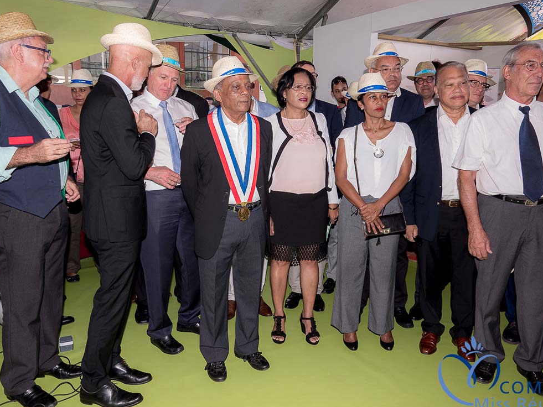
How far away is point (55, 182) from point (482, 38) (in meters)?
10.4

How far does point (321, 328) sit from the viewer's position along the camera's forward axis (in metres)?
3.48

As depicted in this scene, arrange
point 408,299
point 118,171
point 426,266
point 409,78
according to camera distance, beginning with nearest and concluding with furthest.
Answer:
point 118,171
point 426,266
point 408,299
point 409,78

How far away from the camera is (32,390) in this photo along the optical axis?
239 centimetres

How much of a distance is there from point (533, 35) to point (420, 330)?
31.6ft

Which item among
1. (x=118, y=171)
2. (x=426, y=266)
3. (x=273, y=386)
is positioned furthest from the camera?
(x=426, y=266)

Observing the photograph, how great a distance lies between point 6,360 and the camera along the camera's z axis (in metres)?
2.33

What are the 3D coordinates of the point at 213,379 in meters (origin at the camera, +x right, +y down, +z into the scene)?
(-0.36, 1.09, 2.71)

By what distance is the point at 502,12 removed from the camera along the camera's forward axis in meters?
9.24

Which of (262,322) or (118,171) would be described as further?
(262,322)

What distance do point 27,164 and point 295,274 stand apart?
2371 mm

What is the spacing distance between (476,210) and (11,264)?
2.60 metres

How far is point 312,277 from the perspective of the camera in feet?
10.4

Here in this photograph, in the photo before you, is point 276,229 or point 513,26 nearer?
point 276,229

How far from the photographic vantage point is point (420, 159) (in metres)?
3.08

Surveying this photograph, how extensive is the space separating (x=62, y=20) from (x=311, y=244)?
14.6ft

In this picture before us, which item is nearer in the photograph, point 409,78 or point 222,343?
point 222,343

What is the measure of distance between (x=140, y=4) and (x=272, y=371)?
6.99 meters

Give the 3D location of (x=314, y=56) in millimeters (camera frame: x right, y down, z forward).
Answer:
(582, -2026, 5958)

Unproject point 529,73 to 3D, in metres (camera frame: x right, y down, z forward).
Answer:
(1.43, -0.72, 2.44)

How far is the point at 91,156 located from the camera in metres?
2.15

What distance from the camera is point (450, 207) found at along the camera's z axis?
3.00 m

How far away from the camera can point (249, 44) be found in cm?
796
